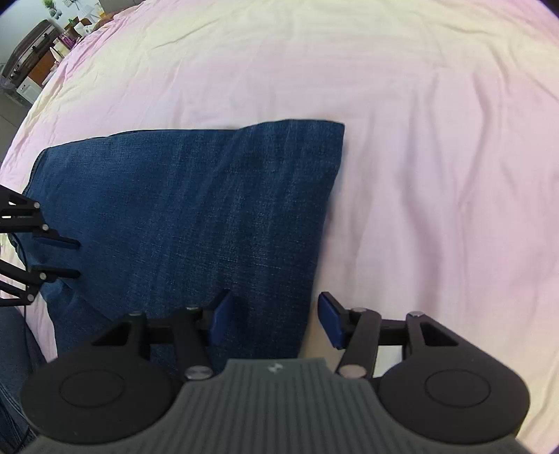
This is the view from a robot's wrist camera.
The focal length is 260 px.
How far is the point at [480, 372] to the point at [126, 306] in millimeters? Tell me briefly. Roughly 238 millimeters in a straight line.
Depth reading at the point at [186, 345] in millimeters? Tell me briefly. 67 millimeters or so.
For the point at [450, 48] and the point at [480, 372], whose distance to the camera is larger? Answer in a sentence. The point at [450, 48] is further.
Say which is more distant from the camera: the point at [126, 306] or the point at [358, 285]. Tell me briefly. Looks like the point at [126, 306].
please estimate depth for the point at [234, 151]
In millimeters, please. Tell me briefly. Approximately 199 millimeters.
